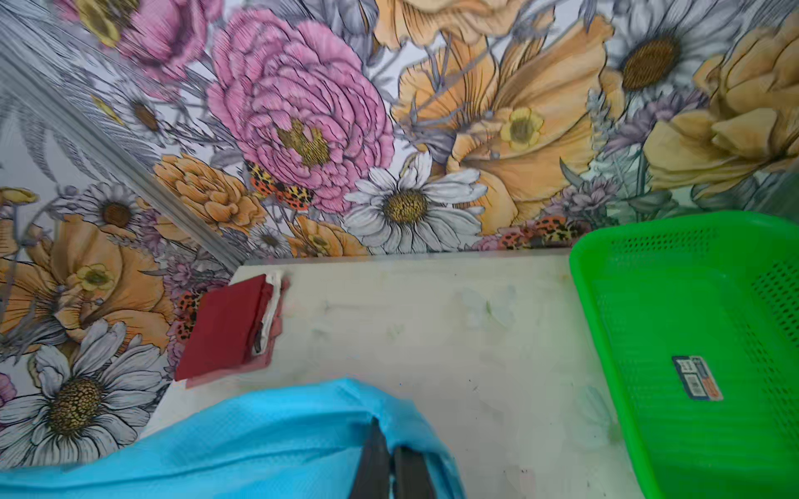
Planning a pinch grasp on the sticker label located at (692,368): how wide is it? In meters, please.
0.040 m
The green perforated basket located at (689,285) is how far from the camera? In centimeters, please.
44.1 cm
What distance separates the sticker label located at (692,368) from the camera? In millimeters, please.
382 mm
